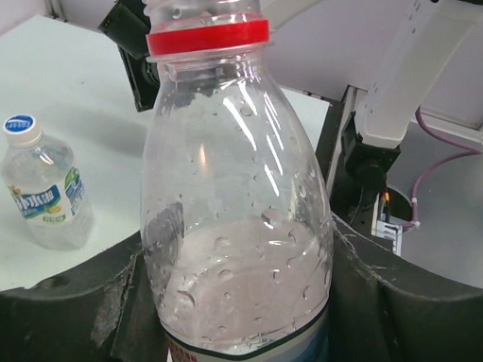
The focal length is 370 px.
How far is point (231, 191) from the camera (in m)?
0.087
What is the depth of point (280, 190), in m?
0.090
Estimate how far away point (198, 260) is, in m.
0.087
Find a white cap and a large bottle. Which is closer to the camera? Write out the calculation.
White cap: pixel (24, 131), depth ≈ 35.0 cm
Large bottle: pixel (237, 229), depth ≈ 8.6 cm
Compare the depths: 8.6 < 35.0
Closer to the camera: large bottle
